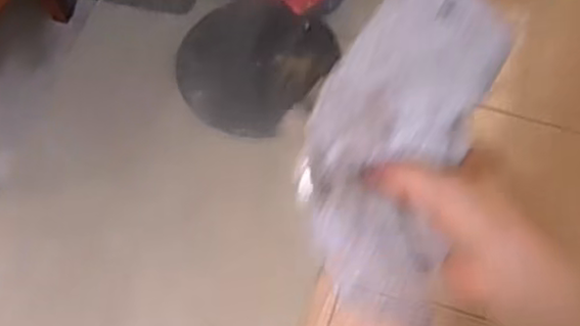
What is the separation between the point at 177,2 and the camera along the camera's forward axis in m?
1.565

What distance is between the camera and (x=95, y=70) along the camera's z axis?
155.7 centimetres

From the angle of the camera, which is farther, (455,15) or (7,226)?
(7,226)

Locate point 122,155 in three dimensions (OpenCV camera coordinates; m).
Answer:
(-0.373, -0.017, 1.616)

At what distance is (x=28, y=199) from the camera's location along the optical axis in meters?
1.548

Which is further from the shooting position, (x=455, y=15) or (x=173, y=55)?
(x=173, y=55)

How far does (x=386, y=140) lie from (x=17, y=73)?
4.169ft

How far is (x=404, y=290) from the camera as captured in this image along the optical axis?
1.279 ft

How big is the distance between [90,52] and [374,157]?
49.48 inches

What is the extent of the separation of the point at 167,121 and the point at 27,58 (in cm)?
31.4

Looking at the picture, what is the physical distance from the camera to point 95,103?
5.178 ft

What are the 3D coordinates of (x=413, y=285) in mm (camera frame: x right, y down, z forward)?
(70, 69, 392)

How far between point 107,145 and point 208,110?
23.3cm

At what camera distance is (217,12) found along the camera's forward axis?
62.43 inches

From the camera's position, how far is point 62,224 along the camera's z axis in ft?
5.173

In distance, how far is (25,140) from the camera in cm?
153.4

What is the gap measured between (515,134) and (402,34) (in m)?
1.320

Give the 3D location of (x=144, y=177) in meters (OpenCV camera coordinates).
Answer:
(-0.326, 0.032, 1.628)

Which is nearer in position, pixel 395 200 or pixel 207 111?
pixel 395 200

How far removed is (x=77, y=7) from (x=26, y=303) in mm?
625

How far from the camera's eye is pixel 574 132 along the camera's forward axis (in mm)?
1578
